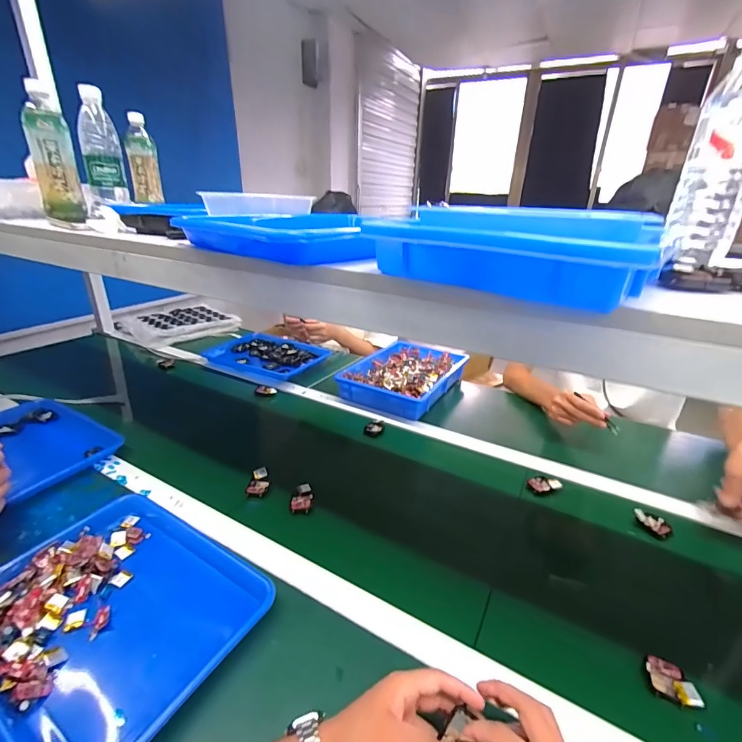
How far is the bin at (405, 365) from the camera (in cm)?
105.6
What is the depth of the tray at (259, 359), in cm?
117.5
